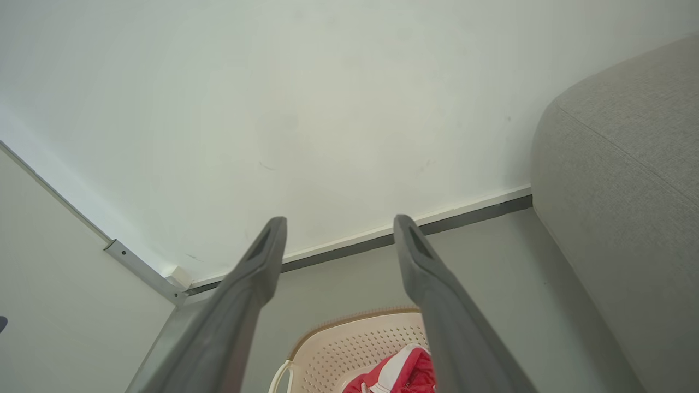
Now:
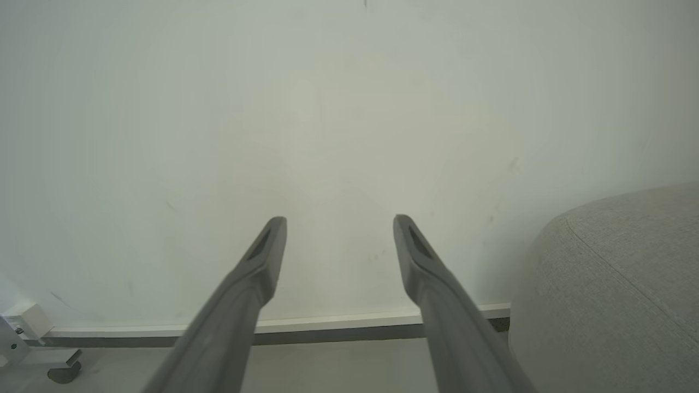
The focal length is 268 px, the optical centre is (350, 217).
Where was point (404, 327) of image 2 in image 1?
[450, 219]
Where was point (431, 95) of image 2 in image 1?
[445, 32]
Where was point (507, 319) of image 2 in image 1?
[530, 196]
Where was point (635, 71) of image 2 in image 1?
out of view
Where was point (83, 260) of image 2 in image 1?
[208, 223]
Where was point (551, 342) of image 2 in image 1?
[551, 186]
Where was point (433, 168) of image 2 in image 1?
[455, 89]
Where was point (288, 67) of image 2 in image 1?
[334, 39]
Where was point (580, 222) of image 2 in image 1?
[564, 102]
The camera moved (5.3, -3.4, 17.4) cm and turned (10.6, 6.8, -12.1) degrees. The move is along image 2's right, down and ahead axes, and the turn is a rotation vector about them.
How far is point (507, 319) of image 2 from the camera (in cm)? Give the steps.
Same point in image 1: (530, 196)
Lens distortion: small
With the camera's turn undone = (530, 196) rotated by (-10.6, -6.8, 12.1) degrees = (485, 278)
Disparity in y = 278 − 319 = -41 px
Pixels from centre = 278 − 217 = 61 px
Depth = (focal length × move down − pixels from centre × move ahead) ÷ disparity = (268 × (-3.4) − 61 × 17.4) ÷ (-41) = (-911.2 − 1061.4) ÷ (-41) = -1972.6 ÷ (-41) = 48.1 cm
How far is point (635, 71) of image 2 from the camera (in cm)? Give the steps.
Same point in image 1: out of view, so can't triangulate
Depth ≈ 30.8 cm
